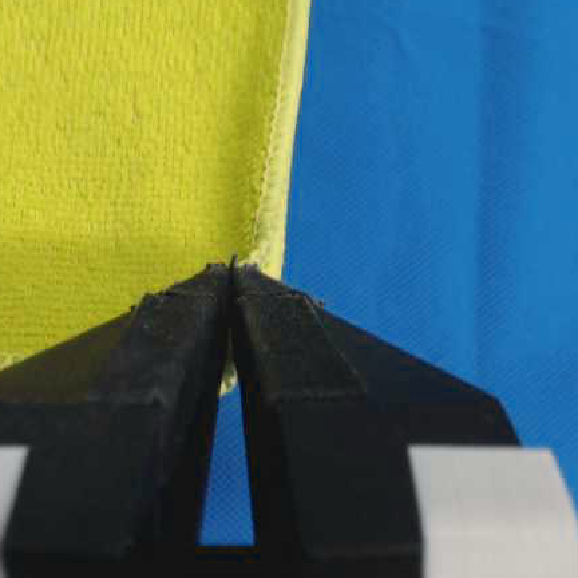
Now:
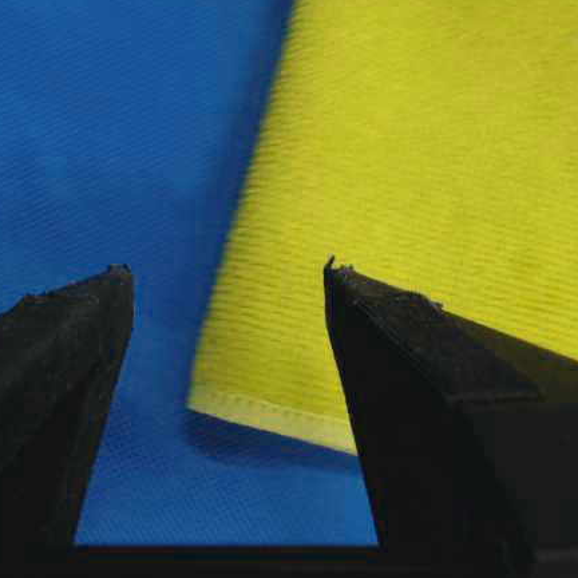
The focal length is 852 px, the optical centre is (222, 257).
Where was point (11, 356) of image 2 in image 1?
on the gripper
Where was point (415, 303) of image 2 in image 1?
on the gripper
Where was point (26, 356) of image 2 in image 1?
on the gripper
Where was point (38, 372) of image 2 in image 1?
on the gripper
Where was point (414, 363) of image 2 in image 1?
on the gripper
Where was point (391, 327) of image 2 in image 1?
on the gripper
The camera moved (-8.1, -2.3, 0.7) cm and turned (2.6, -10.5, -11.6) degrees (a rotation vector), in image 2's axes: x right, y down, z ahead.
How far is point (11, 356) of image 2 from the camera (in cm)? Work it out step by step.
In image 1: it moves with the camera, so can't triangulate
Depth ≈ 10.7 cm
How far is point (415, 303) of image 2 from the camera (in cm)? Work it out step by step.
In image 1: it moves with the camera, so can't triangulate
Depth ≈ 13.5 cm
